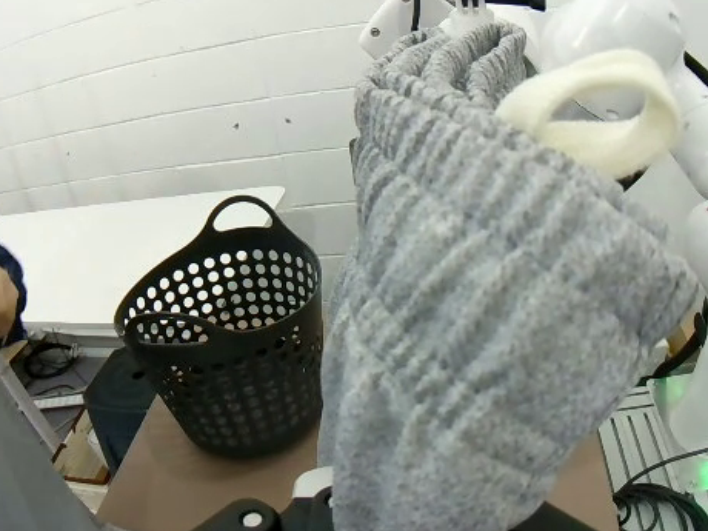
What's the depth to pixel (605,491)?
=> 531 millimeters
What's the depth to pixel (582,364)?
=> 64 millimeters
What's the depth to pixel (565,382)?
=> 65 millimeters
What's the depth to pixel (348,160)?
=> 1711 millimeters
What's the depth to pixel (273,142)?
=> 1701 millimeters
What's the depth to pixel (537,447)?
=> 67 millimeters
